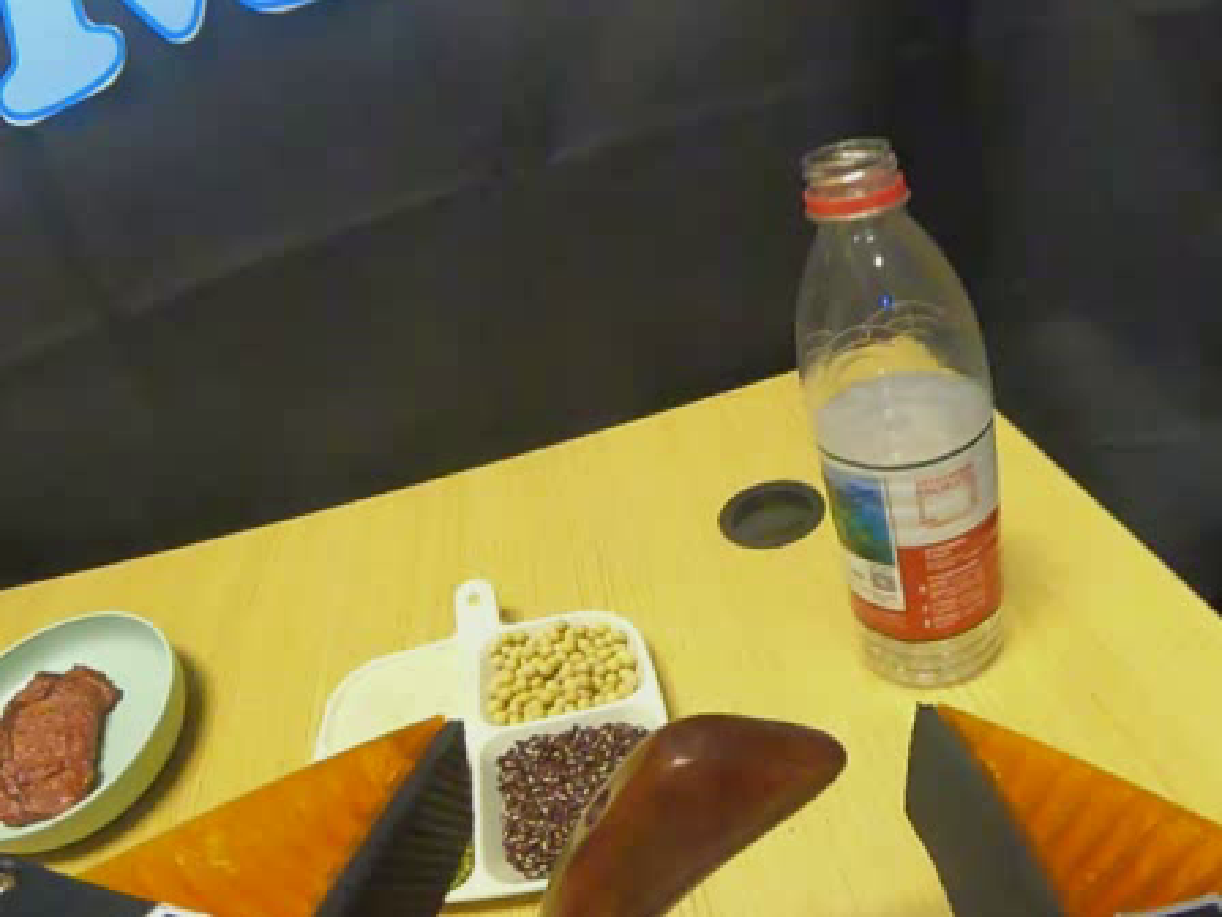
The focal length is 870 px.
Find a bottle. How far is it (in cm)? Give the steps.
Pixel: (887, 353)
Edge pixels: (815, 423), (990, 398)
Span in pixels = √((990 - 815)² + (423 - 398)²) = 177 px
Actual span ≈ 5.3 cm
Depth = focal length × actual span / span in pixels = 870 × 5.3 / 177 = 26.1 cm
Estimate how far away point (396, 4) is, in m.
0.481
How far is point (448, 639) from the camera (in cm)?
37.2
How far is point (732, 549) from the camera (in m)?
0.393
